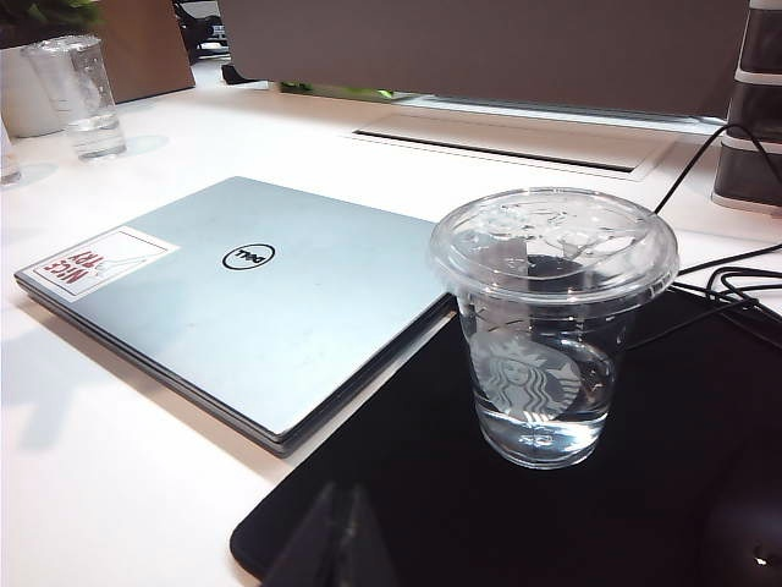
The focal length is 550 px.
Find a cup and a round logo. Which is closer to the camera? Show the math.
Cup: pixel (550, 269), depth ≈ 20.7 cm
Round logo: pixel (248, 256), depth ≈ 43.2 cm
Comparison: 20.7 < 43.2
Answer: cup
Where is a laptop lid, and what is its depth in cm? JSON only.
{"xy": [259, 296], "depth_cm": 38.0}
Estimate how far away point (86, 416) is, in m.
0.32
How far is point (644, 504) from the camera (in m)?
0.23
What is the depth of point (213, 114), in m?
0.91
